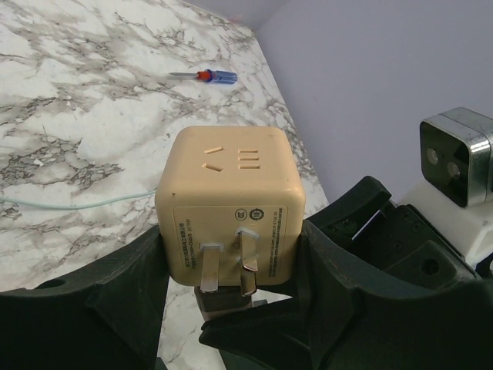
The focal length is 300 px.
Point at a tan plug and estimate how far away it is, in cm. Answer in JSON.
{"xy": [229, 194], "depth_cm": 10.7}
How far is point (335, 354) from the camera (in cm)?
8.6
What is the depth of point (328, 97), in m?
0.80
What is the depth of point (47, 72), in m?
0.34
